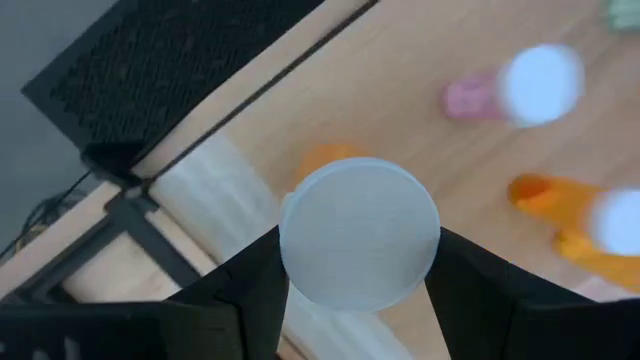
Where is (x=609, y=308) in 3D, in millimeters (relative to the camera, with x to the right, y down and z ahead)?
(37, 16, 42)

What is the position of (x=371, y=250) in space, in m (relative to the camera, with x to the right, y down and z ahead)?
(0.014, 0.019, 0.091)

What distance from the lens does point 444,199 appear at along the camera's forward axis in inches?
6.82

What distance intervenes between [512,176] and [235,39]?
49.8cm

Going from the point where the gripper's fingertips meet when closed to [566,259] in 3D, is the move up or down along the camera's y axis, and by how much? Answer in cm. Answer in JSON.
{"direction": "down", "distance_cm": 2.4}

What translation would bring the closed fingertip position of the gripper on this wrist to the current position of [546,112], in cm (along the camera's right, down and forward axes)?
(6.7, -4.3, 0.1)

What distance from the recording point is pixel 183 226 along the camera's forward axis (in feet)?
0.552

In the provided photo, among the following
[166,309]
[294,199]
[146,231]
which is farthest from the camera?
[146,231]

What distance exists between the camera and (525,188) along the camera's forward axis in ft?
0.562

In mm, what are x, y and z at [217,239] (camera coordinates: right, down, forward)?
(-55, 29, 169)

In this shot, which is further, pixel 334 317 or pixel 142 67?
pixel 142 67

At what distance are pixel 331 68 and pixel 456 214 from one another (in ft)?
0.332

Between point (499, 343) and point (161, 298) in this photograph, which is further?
point (161, 298)

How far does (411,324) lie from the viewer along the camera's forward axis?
18.3 centimetres

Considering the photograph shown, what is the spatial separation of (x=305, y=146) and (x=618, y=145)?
0.170 metres

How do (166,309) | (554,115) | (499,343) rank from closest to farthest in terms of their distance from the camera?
1. (166,309)
2. (499,343)
3. (554,115)

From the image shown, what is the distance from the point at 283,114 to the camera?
16.2 cm

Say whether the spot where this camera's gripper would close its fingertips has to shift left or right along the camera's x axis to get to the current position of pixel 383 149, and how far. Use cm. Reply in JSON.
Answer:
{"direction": "right", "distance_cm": 2.1}

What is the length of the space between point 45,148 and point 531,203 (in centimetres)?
128.0

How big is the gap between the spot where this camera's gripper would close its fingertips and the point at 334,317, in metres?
0.089

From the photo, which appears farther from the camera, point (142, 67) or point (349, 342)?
point (142, 67)

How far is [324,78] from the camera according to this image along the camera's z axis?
0.160 m

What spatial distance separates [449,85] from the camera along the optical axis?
0.162 meters

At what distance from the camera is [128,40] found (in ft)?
1.730

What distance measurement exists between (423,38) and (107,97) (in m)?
0.565

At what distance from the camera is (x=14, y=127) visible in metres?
0.975

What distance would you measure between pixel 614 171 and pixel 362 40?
6.12 inches
